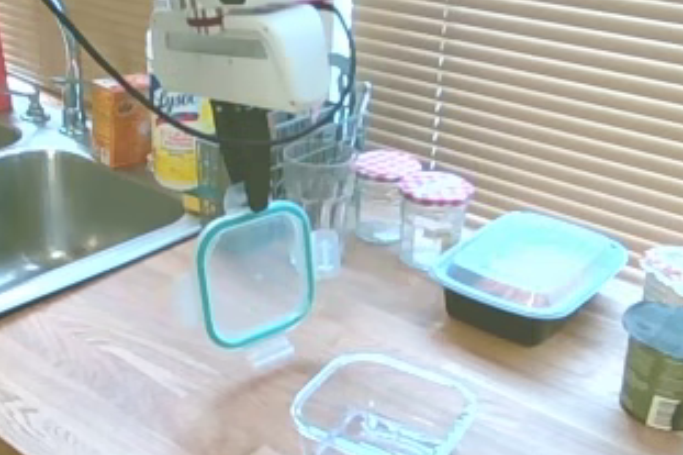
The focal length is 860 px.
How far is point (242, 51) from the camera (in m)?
0.660
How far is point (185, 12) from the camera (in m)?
0.700
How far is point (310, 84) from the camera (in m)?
0.628
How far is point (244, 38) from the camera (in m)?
0.655
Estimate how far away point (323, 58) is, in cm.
63.0
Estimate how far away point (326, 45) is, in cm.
62.9
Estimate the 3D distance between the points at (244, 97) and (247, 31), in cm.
5.3
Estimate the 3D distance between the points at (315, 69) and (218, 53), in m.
0.098
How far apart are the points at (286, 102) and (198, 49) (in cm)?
11.2
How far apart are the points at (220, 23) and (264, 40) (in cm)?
4.5
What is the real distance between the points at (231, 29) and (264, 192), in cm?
14.6
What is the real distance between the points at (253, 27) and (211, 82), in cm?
8.6
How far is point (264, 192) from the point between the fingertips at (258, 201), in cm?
1.3
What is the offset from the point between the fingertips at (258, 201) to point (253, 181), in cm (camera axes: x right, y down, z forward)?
-0.4, -1.4, -2.4
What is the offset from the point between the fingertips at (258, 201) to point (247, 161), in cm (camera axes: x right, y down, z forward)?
-1.0, -3.0, -3.1
